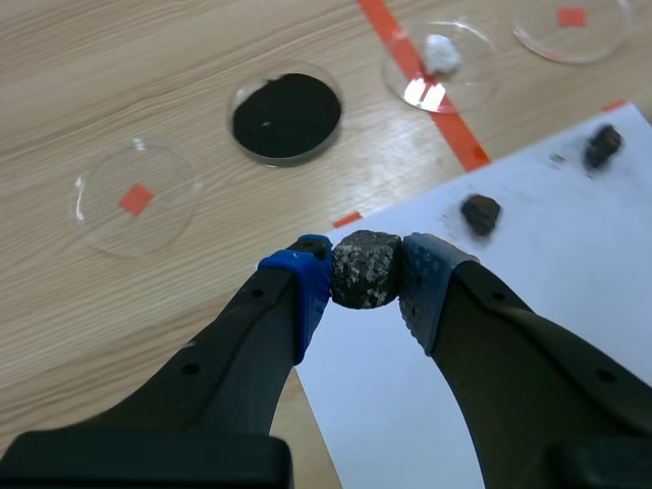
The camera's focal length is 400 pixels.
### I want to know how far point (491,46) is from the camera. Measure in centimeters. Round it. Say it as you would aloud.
Thirty-two centimetres

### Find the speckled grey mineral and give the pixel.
(364,266)

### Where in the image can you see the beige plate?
Not in this picture

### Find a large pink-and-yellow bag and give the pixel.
Not in frame

